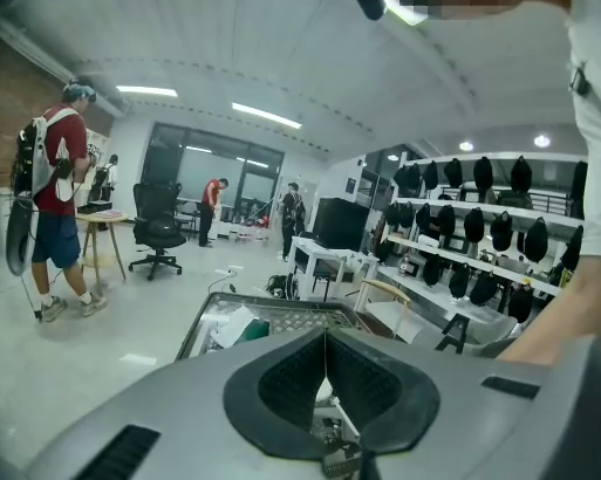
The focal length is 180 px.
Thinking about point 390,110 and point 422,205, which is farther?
point 390,110

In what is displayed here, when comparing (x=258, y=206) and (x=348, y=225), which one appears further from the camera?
(x=258, y=206)

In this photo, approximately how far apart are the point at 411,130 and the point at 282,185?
3107 mm

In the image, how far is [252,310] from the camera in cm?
63.5

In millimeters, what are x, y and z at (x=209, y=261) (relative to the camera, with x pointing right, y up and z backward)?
(-1419, -329, -2616)

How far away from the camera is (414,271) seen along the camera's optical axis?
62.22 inches

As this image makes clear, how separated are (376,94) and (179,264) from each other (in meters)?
3.533

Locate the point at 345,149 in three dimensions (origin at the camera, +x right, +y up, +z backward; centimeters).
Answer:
(105.8, 225.7, -399.3)

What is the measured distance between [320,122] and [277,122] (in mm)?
1044

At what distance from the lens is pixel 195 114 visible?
3487 millimetres

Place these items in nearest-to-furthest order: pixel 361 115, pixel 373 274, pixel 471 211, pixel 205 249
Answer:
1. pixel 471 211
2. pixel 373 274
3. pixel 361 115
4. pixel 205 249

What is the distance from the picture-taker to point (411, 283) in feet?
4.649

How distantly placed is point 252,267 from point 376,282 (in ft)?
6.656

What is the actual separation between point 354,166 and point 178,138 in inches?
191.07

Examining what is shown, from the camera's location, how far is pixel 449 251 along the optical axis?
1184mm

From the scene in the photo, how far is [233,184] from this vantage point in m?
4.342

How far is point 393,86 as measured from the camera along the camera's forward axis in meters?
1.564

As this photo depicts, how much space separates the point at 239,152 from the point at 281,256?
290.7 centimetres

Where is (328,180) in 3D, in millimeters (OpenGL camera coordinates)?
(775, 1683, -4814)

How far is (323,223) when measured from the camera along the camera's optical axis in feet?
5.557

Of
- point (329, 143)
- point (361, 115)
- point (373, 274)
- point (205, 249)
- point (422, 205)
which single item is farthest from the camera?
point (329, 143)

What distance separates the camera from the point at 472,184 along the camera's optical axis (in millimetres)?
1031

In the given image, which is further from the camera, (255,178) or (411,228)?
(255,178)
